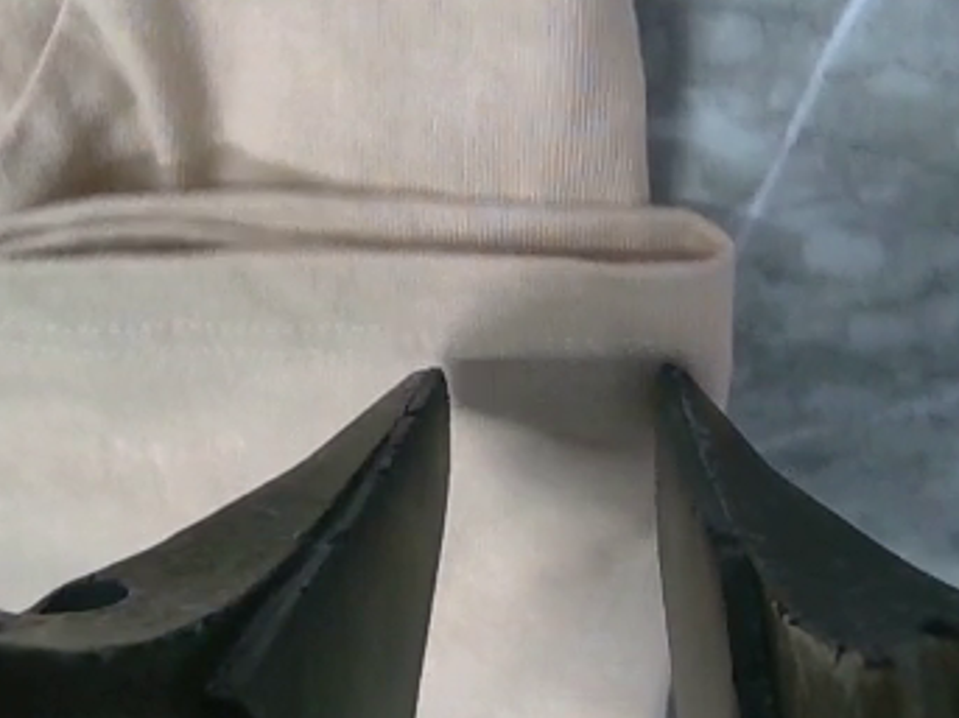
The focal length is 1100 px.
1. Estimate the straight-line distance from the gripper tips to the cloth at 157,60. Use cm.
6.8 cm
